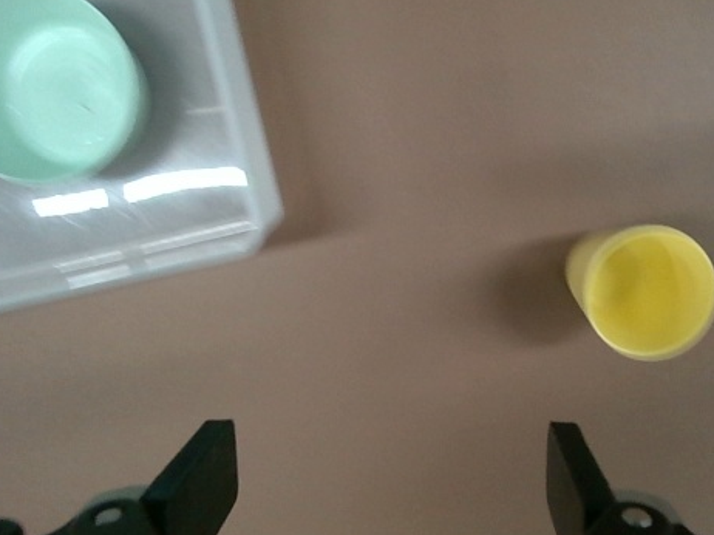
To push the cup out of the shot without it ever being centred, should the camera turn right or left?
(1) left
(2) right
1

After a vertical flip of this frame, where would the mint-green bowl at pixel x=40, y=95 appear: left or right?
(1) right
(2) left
2

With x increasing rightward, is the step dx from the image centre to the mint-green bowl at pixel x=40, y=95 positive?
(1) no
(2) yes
1

